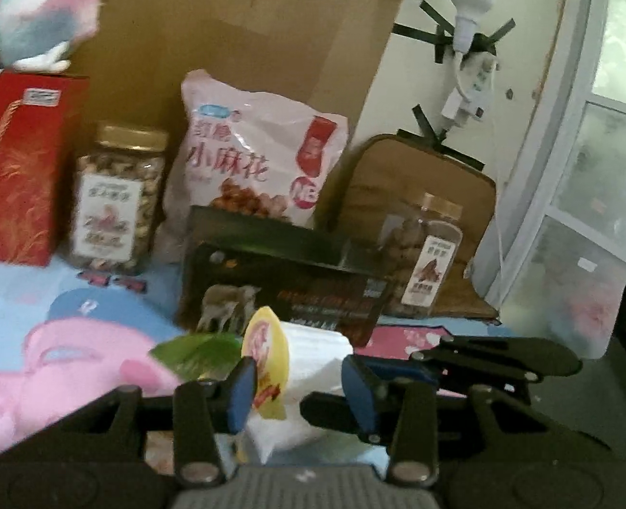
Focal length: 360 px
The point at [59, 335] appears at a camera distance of 22.5cm.
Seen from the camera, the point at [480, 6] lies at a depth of 39.0cm.
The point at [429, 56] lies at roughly 51.1cm from the camera.
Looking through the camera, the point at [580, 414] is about 11.9cm away.
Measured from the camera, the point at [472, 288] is 72.7cm away.
